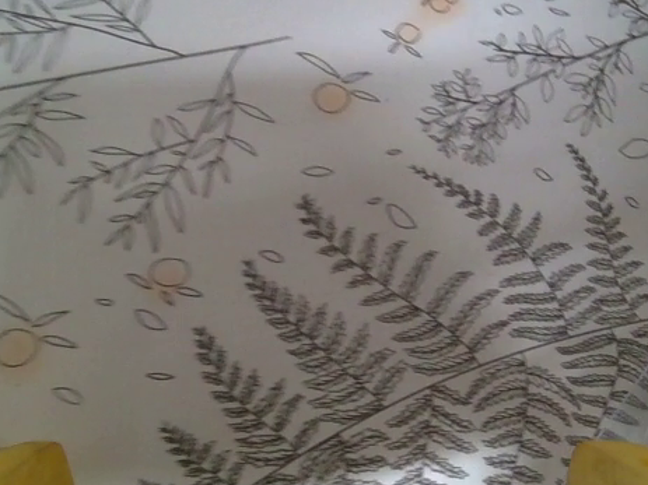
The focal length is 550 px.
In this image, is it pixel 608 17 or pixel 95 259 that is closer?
pixel 95 259

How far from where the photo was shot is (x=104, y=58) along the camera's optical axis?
12.6cm

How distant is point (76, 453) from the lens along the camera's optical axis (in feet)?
0.35

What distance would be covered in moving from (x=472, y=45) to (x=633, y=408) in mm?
100

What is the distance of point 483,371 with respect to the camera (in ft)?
0.41

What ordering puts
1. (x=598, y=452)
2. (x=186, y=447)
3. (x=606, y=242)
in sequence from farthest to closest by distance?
(x=606, y=242), (x=186, y=447), (x=598, y=452)

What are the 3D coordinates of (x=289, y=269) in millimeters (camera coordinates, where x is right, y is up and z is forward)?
(-8, -6, 123)

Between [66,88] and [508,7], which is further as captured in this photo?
[508,7]

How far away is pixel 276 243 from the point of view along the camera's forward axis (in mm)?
124

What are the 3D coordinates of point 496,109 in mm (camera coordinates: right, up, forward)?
(44, 34, 140)

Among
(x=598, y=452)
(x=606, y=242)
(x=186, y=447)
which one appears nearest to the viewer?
(x=598, y=452)

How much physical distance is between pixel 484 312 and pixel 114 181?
0.09m

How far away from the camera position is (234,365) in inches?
4.59

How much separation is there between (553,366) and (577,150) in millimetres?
56

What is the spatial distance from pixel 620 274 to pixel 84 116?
0.440ft

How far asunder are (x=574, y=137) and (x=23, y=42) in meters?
0.14

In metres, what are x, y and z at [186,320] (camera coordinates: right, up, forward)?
(-0.029, -0.017, 0.117)

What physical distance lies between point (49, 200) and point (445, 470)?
10.5 cm

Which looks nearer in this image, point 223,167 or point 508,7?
point 223,167

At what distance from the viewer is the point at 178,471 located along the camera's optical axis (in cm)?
11.1

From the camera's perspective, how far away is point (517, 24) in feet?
0.48

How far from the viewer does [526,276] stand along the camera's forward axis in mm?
132

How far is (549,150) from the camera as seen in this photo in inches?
5.51
